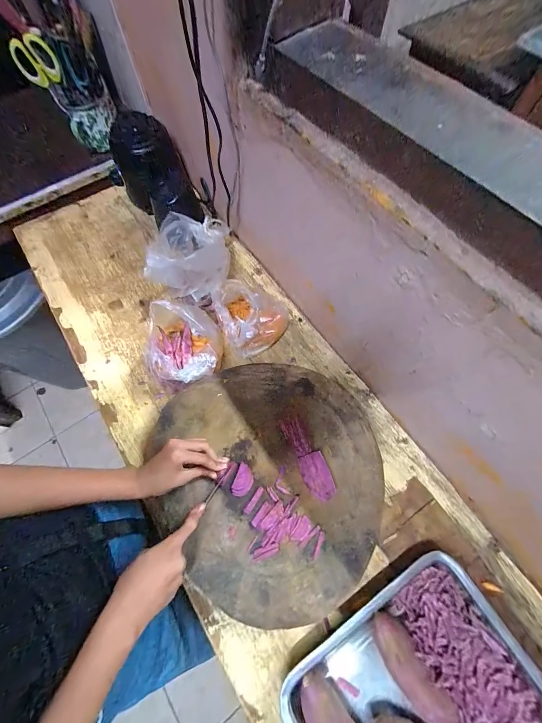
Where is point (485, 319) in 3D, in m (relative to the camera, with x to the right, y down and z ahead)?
(0.200, -0.039, 0.268)

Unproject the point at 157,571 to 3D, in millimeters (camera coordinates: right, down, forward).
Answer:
(-132, 243, 333)

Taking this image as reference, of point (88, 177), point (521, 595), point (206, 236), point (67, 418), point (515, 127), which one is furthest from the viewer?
point (67, 418)

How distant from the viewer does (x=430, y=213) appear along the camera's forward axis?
27.9cm

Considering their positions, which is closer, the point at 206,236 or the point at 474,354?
the point at 474,354

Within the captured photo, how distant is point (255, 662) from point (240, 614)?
0.08 metres

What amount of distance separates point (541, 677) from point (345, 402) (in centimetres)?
43.3

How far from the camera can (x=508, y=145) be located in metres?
0.24

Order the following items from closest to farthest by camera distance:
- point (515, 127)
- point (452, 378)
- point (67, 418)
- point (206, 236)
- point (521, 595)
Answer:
point (515, 127), point (452, 378), point (521, 595), point (206, 236), point (67, 418)

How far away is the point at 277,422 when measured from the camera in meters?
0.47

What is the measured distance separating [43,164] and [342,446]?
1.02 m

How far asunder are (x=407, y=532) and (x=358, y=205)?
48.9cm

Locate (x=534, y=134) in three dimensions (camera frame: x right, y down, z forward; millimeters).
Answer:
(226, -195, 247)

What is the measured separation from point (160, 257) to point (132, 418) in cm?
30.2

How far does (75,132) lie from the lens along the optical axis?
67.3 cm

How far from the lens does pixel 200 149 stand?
0.97m

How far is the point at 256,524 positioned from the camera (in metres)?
0.42

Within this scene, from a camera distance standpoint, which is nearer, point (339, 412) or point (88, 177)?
point (339, 412)

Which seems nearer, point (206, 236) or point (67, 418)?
point (206, 236)

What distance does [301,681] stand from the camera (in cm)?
36.2

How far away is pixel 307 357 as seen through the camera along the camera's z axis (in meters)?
0.58

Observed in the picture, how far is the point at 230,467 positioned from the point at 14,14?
96.4 centimetres

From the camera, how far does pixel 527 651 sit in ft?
1.29
